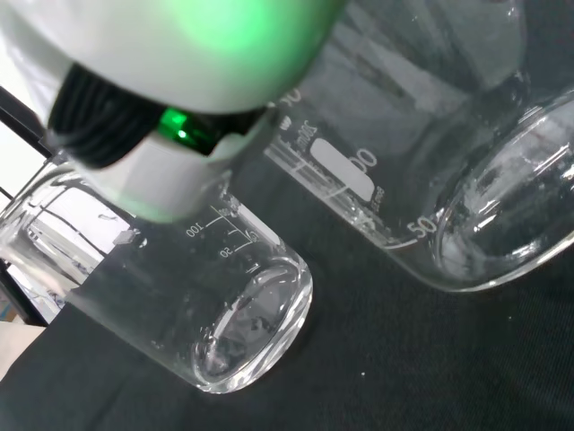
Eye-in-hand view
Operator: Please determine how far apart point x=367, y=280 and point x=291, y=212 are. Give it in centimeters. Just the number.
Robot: 8.9
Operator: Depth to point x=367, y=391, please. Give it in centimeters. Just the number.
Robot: 15.3
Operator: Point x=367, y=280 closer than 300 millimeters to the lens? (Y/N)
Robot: Y
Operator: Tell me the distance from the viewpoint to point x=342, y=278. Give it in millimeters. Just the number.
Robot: 199
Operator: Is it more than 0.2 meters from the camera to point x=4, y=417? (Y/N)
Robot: Y
